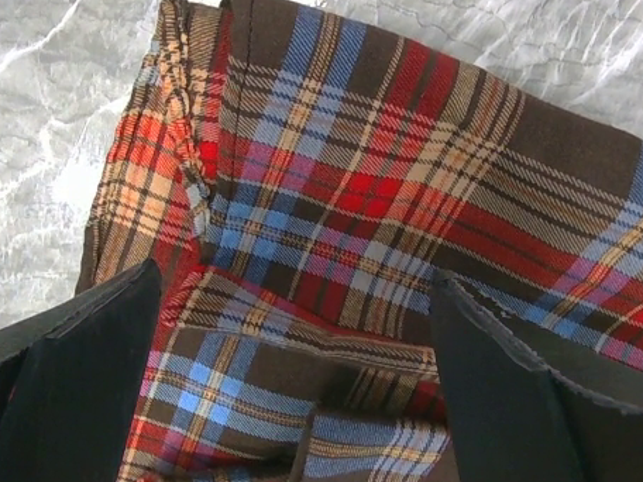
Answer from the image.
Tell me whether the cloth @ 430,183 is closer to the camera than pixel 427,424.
Yes
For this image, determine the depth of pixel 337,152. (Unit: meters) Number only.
0.166
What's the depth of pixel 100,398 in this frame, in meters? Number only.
0.112
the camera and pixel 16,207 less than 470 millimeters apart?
Yes
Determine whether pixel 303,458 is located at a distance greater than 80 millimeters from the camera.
Yes
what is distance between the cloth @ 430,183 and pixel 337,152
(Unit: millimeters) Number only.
33
